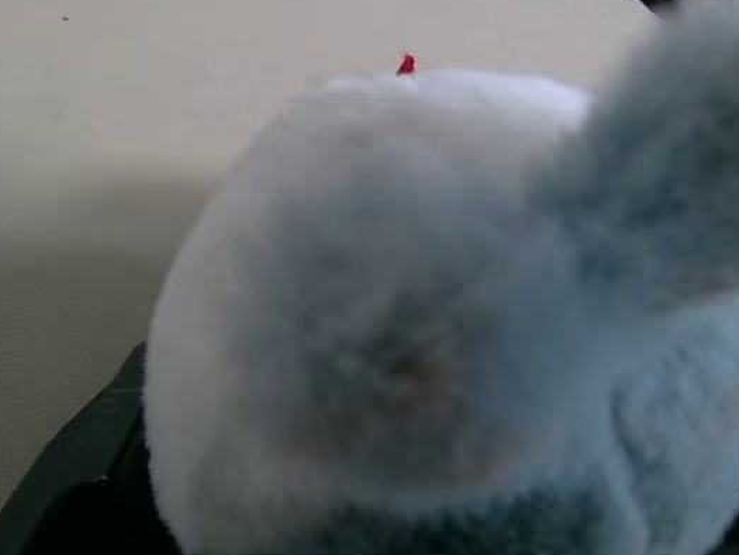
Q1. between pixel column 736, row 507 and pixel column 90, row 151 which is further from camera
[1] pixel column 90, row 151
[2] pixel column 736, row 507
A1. 1

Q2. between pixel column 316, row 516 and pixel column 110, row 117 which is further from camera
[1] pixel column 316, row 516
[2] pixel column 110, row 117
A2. 2

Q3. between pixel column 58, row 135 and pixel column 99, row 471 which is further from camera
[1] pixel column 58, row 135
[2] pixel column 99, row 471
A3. 1

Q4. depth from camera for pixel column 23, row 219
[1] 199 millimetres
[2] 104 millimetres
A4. 2

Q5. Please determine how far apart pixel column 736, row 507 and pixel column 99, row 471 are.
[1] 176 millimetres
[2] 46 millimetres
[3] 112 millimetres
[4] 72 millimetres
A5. 4

